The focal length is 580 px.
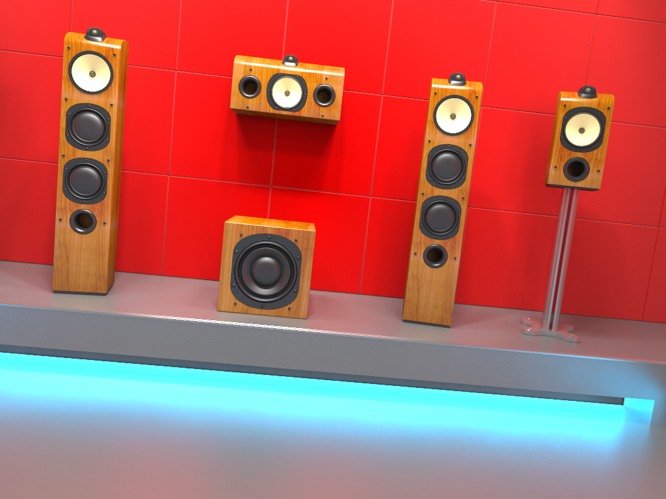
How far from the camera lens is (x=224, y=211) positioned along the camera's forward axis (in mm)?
2854

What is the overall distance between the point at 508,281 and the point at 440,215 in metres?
0.82

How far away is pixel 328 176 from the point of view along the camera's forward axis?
2858 mm

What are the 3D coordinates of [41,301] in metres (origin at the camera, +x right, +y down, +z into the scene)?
(-1.10, 0.19, 2.17)

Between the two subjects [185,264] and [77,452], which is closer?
[77,452]

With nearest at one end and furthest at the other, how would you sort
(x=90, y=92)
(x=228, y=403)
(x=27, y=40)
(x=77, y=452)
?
(x=77, y=452) < (x=228, y=403) < (x=90, y=92) < (x=27, y=40)

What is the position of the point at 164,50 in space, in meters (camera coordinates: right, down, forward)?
(-0.80, -0.95, 2.74)

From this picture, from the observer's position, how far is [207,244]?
9.42ft

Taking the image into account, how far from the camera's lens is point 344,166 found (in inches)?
112

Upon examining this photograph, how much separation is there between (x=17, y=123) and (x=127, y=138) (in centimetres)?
52

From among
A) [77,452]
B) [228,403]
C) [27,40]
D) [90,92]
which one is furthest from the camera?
[27,40]

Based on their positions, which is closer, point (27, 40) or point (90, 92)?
point (90, 92)

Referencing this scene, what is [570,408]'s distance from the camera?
2.34m

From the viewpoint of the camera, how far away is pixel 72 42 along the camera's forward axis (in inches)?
86.1

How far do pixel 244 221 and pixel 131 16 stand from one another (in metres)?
1.21

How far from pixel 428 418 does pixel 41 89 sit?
230 centimetres

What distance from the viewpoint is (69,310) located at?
6.84ft

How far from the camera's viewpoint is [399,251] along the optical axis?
2924 mm

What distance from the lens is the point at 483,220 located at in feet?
9.59

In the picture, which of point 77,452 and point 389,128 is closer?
point 77,452

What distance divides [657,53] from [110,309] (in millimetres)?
2808

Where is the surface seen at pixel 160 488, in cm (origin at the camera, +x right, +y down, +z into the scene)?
(-44, 61, 146)

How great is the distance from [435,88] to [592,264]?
4.44ft
